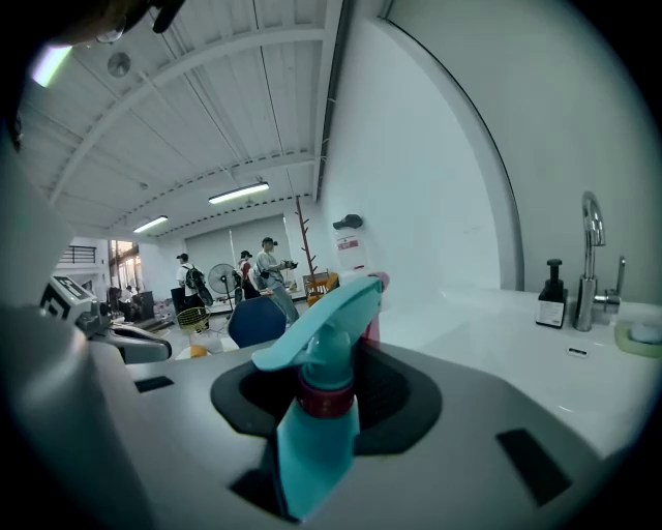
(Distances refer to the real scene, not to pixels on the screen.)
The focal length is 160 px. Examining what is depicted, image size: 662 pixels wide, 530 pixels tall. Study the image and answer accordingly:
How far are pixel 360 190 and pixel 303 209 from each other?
3.318m

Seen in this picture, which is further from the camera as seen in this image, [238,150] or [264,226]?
[264,226]

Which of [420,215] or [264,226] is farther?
[264,226]

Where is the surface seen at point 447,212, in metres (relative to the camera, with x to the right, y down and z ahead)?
(0.452, -0.190, 0.516)

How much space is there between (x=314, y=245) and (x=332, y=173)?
244.6 centimetres

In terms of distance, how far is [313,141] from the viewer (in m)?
2.274

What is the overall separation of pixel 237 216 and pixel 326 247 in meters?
2.770

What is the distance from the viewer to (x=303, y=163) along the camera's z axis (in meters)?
2.559

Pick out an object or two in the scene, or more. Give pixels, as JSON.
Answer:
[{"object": "teal spray bottle", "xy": [317, 414]}]

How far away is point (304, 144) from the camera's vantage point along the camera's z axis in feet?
7.593

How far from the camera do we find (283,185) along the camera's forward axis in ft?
11.698

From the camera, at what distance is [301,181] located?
3625 millimetres

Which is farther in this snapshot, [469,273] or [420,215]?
[420,215]

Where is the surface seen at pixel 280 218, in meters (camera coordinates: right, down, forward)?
(-1.463, -1.215, 4.288)

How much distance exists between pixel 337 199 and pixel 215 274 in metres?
3.745

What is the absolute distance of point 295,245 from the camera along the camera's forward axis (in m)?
4.330

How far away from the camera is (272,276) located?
253.4cm

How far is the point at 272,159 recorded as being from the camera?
2441 millimetres
